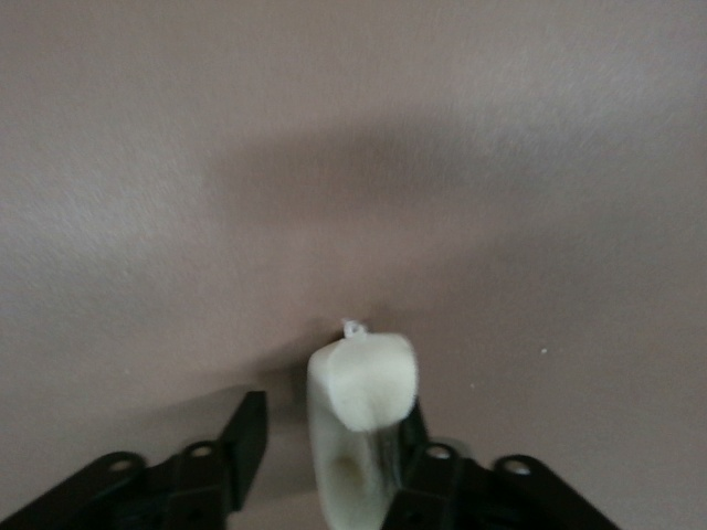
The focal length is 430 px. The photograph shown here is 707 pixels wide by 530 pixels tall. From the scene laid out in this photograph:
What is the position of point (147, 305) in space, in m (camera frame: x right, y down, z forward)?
(-0.076, 0.013, 0.155)

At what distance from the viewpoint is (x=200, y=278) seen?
0.16 meters

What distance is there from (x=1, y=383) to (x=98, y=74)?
0.377ft

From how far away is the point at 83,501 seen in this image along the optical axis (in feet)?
0.30

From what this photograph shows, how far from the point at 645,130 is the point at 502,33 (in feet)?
0.23

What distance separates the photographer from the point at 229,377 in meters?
0.16

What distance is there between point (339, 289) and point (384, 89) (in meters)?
0.07

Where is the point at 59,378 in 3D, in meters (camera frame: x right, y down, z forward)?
(-0.109, 0.040, 0.156)

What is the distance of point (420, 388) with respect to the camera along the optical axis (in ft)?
0.57

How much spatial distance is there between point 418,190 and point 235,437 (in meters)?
0.10

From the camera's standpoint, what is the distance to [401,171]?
0.16 m

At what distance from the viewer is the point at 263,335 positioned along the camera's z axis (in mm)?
163

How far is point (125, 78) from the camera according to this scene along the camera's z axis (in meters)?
0.14

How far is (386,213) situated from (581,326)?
0.10 meters

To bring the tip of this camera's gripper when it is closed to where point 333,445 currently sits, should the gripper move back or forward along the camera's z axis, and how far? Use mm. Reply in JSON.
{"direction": "back", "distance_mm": 27}

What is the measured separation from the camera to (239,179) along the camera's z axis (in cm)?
15.1

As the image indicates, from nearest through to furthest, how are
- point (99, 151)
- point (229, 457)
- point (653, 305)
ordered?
1. point (229, 457)
2. point (99, 151)
3. point (653, 305)

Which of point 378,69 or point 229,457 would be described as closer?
point 229,457

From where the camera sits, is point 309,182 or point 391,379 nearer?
point 391,379

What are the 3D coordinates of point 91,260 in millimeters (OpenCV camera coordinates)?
(-94, -3, 150)

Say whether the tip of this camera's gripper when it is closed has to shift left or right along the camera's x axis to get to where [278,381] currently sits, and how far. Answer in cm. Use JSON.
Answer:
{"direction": "left", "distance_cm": 2.0}

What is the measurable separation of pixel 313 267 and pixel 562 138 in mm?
108

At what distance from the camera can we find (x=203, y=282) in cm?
15.6

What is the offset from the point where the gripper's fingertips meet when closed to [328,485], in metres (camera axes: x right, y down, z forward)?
(0.001, 0.008, -0.025)

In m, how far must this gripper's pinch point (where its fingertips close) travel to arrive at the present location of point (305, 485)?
0.03

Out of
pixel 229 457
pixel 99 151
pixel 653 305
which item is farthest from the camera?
pixel 653 305

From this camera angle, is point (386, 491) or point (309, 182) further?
point (309, 182)
